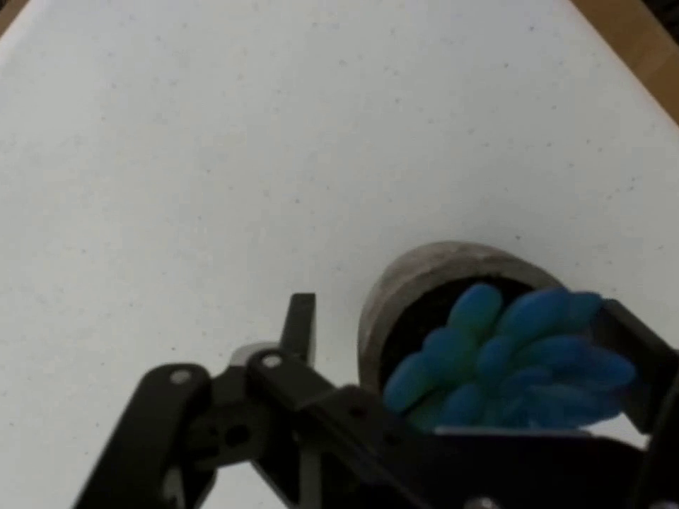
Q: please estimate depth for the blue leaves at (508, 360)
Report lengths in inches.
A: approximately 5.4 in
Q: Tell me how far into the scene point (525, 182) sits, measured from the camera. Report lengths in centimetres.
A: approximately 17.8 cm
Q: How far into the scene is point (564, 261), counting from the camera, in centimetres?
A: approximately 18.3 cm
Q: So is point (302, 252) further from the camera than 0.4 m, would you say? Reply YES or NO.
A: NO
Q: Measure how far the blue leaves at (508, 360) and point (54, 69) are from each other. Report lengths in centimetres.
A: approximately 16.7 cm
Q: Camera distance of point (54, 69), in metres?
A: approximately 0.172 m
